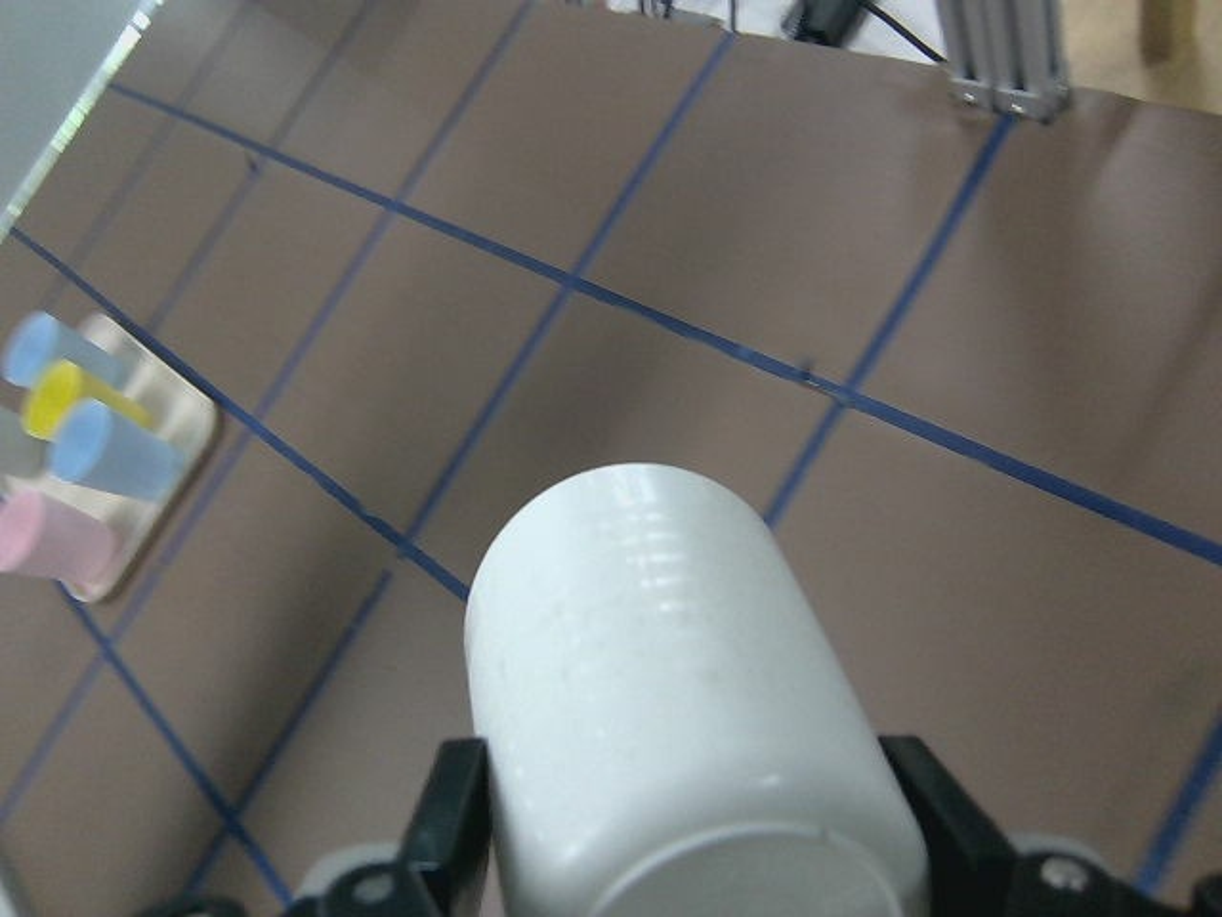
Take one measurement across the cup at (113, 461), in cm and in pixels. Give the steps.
Actual size ≈ 6.4 cm
Endpoints: (100, 490), (133, 423)
Size in pixels = √((133 − 100)² + (490 − 423)²) = 75 px
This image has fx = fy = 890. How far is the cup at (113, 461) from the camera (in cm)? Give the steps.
Distance from the camera = focal length × actual size / size in pixels = 890 × 6.4 / 75 = 75.9 cm
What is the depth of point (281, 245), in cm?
88.6
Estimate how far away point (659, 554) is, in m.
0.16
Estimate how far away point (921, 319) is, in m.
0.54
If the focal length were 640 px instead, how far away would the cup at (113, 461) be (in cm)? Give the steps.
Distance from the camera = focal length × actual size / size in pixels = 640 × 6.4 / 75 = 54.6 cm
